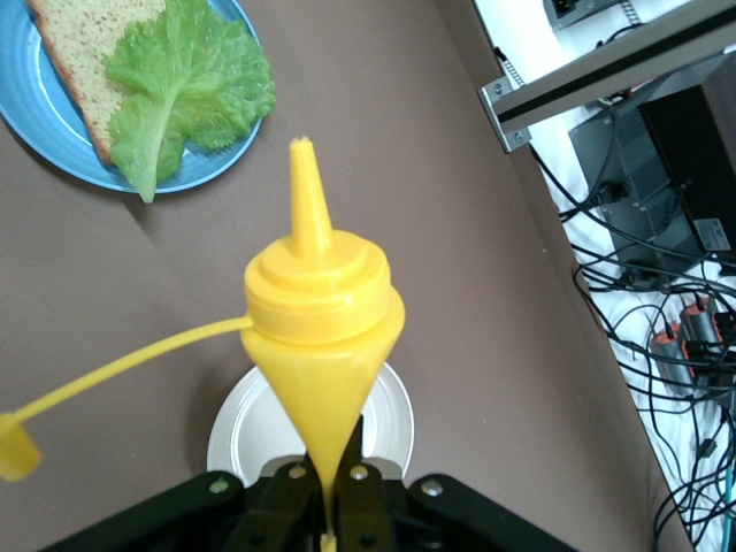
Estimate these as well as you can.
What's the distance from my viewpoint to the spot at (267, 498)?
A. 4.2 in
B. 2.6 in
A.

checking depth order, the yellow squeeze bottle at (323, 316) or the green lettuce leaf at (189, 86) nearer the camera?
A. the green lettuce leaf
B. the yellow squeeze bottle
B.

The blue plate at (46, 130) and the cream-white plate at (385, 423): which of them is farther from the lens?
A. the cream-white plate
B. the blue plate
A.

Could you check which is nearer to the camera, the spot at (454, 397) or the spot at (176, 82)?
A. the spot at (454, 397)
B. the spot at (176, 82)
B.

